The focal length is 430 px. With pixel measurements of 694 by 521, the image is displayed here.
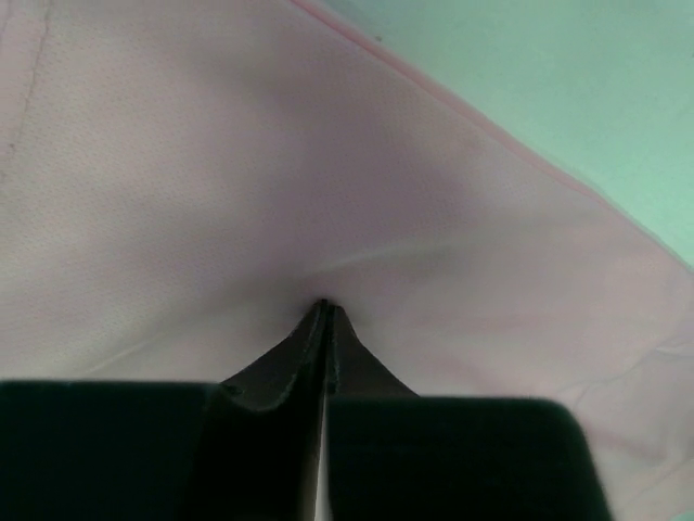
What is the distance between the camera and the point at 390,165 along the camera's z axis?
129 mm

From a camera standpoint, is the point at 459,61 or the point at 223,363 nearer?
the point at 459,61

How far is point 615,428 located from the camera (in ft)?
0.902

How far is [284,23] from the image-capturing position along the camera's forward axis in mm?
101

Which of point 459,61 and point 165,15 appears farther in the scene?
point 459,61

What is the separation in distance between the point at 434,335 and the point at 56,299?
134mm

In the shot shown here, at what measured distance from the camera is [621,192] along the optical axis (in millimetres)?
163

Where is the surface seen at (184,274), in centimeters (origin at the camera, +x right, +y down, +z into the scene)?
(-4.8, 0.3, 12.6)

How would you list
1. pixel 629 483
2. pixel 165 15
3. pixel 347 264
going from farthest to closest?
pixel 629 483 → pixel 347 264 → pixel 165 15

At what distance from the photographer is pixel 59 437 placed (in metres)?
0.031

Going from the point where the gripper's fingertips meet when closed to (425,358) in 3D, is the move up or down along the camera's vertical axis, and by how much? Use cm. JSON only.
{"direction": "down", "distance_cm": 2.3}

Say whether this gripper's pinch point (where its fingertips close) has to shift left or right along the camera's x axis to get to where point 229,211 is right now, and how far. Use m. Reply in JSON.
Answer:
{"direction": "left", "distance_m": 0.027}

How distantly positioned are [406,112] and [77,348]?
0.401ft

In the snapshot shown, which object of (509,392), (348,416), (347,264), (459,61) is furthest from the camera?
(509,392)

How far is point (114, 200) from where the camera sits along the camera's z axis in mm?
109

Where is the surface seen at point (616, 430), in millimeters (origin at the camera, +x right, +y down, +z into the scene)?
(179, 110, 277)

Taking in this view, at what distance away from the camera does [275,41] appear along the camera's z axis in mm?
103

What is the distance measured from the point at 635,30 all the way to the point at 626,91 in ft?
0.060

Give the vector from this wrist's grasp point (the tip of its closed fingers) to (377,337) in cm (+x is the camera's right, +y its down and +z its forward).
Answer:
(1.9, 1.1, 1.8)

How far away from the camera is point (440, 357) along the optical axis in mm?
185

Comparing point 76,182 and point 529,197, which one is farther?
point 529,197

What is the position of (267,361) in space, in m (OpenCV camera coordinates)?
(-0.017, 0.021, 0.092)

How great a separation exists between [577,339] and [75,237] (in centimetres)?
21.4

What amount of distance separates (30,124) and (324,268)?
0.086 m

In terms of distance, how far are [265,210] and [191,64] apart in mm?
41

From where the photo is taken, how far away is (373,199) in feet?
0.434

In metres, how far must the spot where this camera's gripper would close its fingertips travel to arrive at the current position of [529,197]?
0.083
